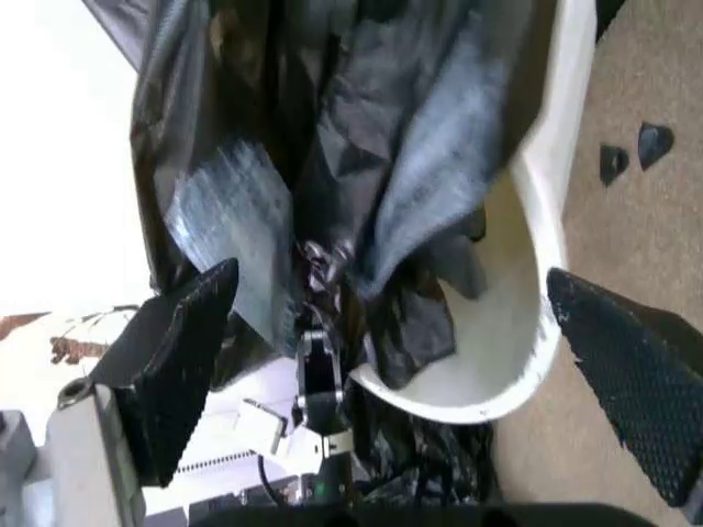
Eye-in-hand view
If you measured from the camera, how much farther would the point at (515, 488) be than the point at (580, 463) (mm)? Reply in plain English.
Relative to the point at (580, 463), the point at (515, 488) is further back by 136 mm.
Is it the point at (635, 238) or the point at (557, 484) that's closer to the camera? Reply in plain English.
Comparing the point at (635, 238) with the point at (557, 484), the nearer to the camera is the point at (635, 238).
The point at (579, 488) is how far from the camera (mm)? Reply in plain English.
The point at (579, 488) is at a depth of 612 mm.
